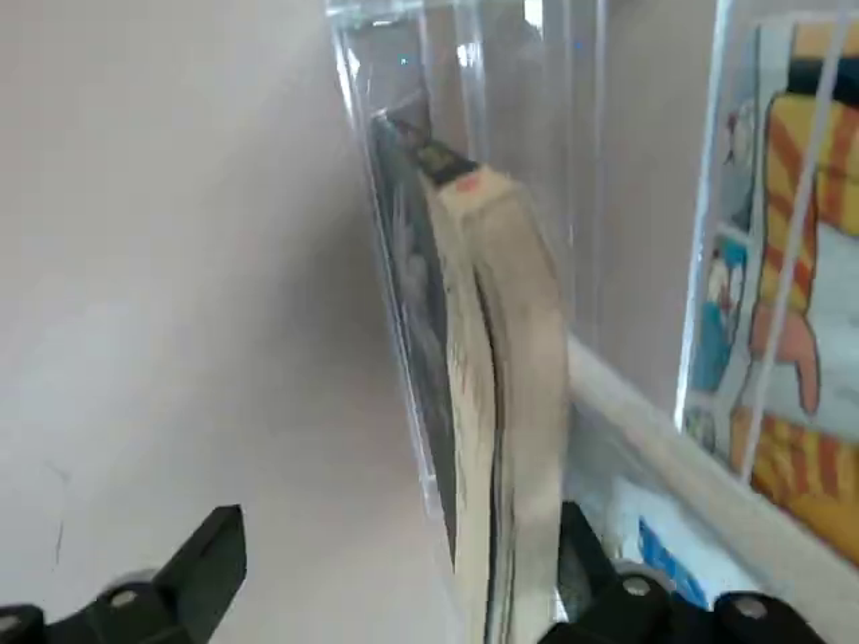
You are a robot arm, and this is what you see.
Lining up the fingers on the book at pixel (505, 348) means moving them 23 millimetres to the right and 56 millimetres up.
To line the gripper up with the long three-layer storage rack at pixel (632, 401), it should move 75 millimetres to the right and 27 millimetres up.
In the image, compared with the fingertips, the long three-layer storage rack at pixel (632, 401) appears higher.
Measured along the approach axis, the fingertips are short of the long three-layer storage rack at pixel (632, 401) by 20 millimetres.
